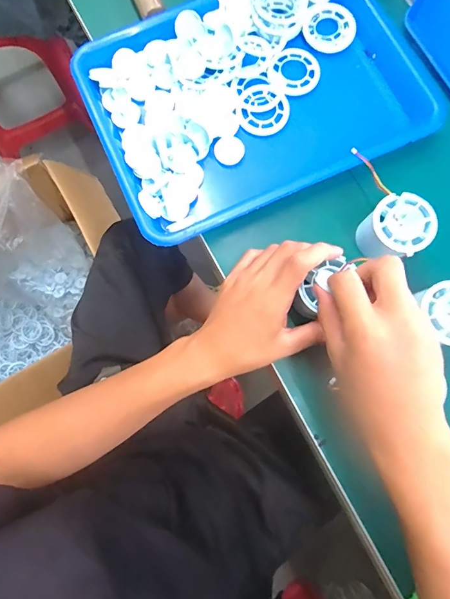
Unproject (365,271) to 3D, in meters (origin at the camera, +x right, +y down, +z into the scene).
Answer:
(0.105, -0.022, 0.299)

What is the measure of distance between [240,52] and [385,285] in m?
0.307

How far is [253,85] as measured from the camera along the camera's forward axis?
0.418 meters

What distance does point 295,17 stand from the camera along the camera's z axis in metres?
0.425

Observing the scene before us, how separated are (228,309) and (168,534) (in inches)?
9.09

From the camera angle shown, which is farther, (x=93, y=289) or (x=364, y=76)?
(x=93, y=289)

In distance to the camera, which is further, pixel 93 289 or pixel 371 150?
pixel 93 289

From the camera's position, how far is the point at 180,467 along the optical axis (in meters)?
0.478

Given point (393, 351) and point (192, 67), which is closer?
point (393, 351)

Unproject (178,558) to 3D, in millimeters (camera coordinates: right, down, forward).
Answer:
(-43, 232, 359)

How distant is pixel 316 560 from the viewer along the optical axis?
0.977 metres

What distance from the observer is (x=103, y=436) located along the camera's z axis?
0.368 meters

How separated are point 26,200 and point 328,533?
102.4cm

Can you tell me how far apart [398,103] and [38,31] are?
751 mm

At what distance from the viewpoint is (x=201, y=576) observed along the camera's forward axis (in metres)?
0.351

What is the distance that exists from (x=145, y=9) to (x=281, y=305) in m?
0.373

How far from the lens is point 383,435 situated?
281 millimetres

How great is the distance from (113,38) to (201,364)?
0.369m

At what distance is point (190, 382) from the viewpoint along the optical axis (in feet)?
1.163

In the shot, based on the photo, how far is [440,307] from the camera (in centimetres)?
35.6

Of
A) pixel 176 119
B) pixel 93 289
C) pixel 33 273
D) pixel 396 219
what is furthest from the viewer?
pixel 33 273

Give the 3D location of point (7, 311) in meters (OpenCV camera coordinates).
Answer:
(-0.602, 0.031, 1.025)

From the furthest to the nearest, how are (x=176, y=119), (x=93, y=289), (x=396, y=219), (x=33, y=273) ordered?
(x=33, y=273)
(x=93, y=289)
(x=176, y=119)
(x=396, y=219)
